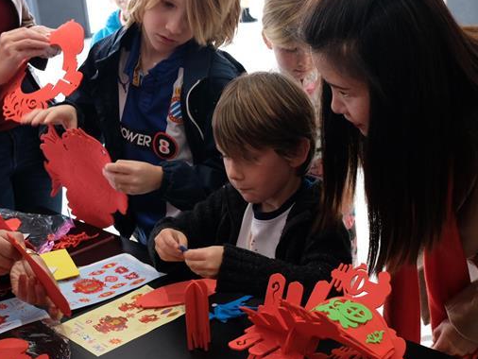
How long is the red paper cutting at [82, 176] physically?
Approx. 0.2 meters.
